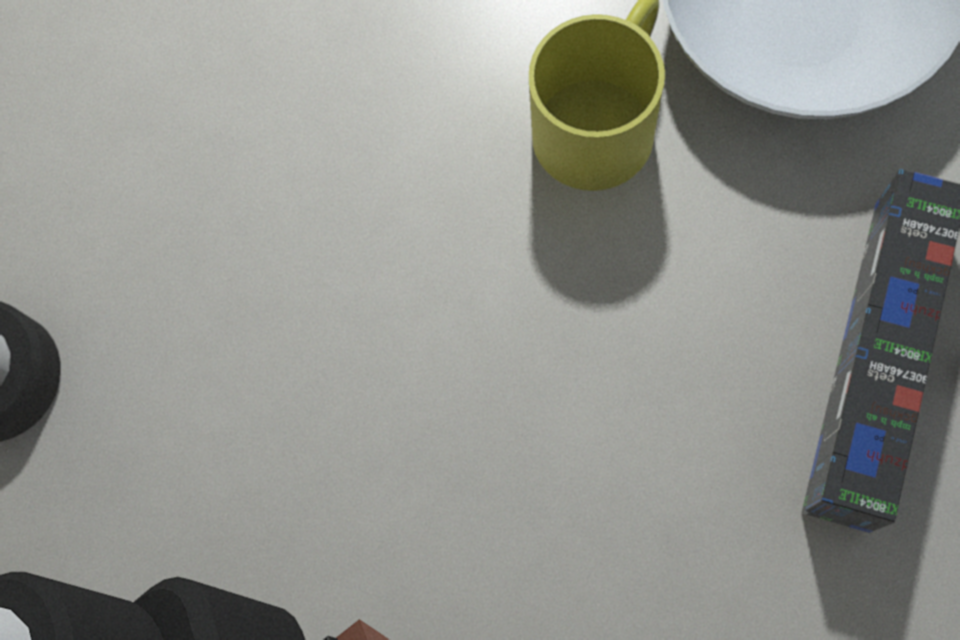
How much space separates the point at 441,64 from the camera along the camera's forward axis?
29.36 inches

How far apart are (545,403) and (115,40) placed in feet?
1.200

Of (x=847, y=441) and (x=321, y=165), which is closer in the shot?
(x=847, y=441)

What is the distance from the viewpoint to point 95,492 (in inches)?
27.00

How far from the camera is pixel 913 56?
0.703m

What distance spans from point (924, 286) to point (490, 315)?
24.0 cm

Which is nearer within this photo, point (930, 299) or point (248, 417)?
point (930, 299)

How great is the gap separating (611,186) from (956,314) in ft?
0.694

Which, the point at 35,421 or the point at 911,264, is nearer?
the point at 911,264

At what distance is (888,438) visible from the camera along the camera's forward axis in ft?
2.001

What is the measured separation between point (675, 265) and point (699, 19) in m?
0.156

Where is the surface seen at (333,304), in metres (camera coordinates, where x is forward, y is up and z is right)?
(0.707, 0.009, -0.087)

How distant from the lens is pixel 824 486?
60.7 cm

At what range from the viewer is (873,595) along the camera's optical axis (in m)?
0.642

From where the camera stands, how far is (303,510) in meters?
0.675

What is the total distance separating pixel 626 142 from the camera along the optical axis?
65.7 centimetres

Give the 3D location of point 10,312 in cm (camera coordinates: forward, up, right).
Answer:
(68.2, 0.4, -27.0)

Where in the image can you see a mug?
(596, 96)
